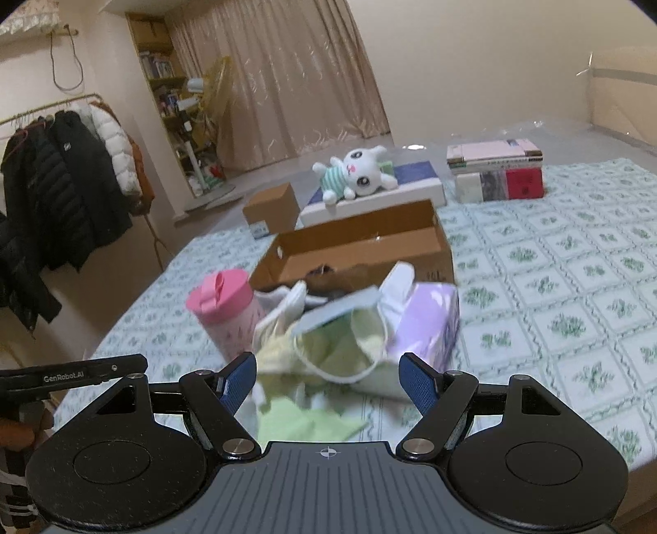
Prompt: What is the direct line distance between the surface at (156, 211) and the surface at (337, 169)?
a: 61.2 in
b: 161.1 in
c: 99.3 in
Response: a

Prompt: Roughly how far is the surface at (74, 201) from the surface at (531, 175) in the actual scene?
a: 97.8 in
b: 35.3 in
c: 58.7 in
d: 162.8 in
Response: c

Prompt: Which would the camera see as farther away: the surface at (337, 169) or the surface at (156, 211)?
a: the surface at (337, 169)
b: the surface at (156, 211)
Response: b

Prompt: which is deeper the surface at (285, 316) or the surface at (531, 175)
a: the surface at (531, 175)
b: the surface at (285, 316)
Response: a

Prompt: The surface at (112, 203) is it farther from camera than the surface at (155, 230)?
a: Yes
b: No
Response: b

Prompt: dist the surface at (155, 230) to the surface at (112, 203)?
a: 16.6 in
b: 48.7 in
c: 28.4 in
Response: c

